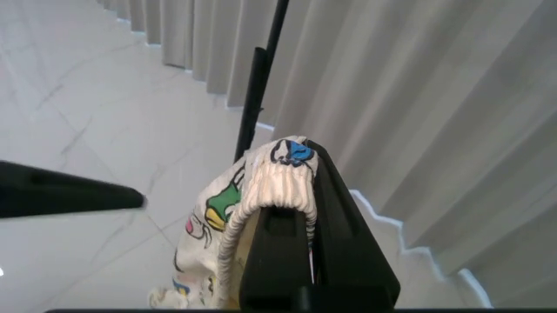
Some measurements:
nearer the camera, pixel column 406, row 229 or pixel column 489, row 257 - pixel column 489, row 257
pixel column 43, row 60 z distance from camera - 153.9 centimetres
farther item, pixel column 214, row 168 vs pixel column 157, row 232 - pixel column 214, row 168
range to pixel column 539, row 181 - 86.3 centimetres
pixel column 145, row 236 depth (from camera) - 99.9 centimetres
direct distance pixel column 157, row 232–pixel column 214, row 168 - 39.6 centimetres
